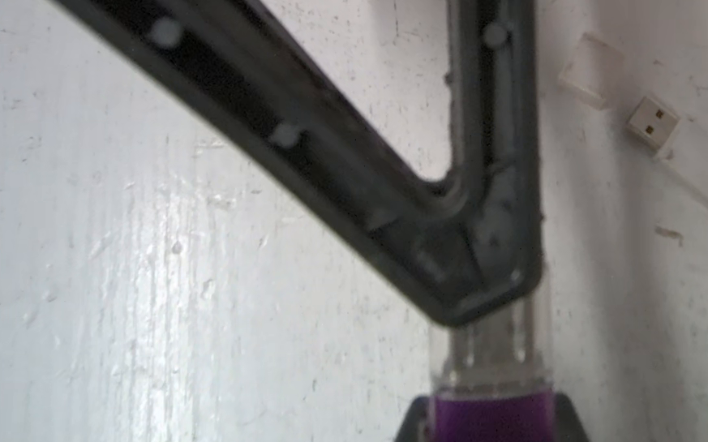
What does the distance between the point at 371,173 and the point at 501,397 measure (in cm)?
3.9

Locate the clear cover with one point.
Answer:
(495,345)

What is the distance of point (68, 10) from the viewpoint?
0.189ft

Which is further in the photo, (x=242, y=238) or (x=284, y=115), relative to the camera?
(x=242, y=238)

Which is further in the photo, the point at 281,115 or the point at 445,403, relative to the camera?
the point at 445,403

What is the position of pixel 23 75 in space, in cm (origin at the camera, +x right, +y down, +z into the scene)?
(-9.5, -4.3, 18.7)

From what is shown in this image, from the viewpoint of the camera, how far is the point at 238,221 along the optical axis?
0.554 feet

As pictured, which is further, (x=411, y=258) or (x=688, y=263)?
(x=688, y=263)

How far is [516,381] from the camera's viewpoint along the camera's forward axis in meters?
0.084

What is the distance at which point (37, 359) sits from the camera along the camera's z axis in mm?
172

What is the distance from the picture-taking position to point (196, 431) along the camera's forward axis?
162mm

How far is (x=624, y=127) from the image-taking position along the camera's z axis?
6.04 inches

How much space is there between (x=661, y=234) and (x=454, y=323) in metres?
0.108

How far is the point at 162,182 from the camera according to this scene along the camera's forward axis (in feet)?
0.571

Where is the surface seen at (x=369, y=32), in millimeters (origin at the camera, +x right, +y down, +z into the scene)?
(5, -56, 172)

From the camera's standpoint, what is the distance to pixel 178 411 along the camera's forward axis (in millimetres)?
163

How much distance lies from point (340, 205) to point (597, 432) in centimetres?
11.4

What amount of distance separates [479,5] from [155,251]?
0.134 m
